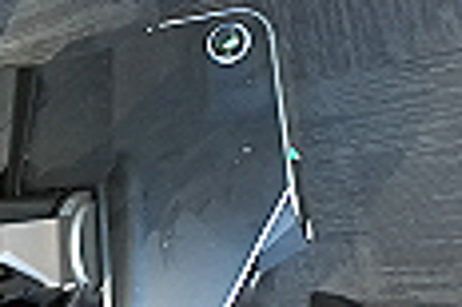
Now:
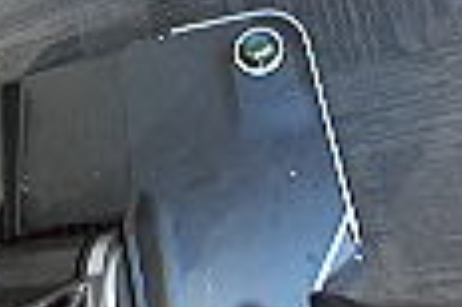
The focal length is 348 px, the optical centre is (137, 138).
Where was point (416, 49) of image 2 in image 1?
[403, 58]
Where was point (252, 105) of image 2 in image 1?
[219, 91]
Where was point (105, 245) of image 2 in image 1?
[79, 197]
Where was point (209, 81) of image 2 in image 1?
[185, 69]
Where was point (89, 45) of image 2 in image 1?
[104, 42]
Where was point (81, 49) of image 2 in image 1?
[97, 45]
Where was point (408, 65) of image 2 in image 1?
[395, 73]
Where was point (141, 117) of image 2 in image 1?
[126, 98]
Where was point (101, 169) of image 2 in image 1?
[91, 142]
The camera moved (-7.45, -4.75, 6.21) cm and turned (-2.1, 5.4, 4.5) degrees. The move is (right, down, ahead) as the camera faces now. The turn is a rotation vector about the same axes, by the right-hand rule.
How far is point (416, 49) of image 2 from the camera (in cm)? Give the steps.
In image 1: (403, 58)
Lens distortion: small
Corrected for the turn = (403, 58) rotated by (2.1, -5.4, -4.5) degrees = (350, 32)
Parallax in x = 350 - 416 = -66 px
Pixels from centre = 350 - 137 = 213 px
Depth = (focal length · move right - pixels from centre · move ahead) / parallax = (348 · (-7.45) - 213 · 6.21) / (-66) = (-2592.6 - 1322.73) / (-66) = -3915.33 / (-66) = 59.3 cm
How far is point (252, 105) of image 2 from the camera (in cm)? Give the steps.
In image 1: (219, 91)
Lens distortion: small
Corrected for the turn = (219, 91) rotated by (2.1, -5.4, -4.5) degrees = (181, 74)
Parallax in x = 181 - 252 = -71 px
Pixels from centre = 181 - 137 = 44 px
Depth = (focal length · move right - pixels from centre · move ahead) / parallax = (348 · (-7.45) - 44 · 6.21) / (-71) = (-2592.6 - 273.24) / (-71) = -2865.84 / (-71) = 40.4 cm
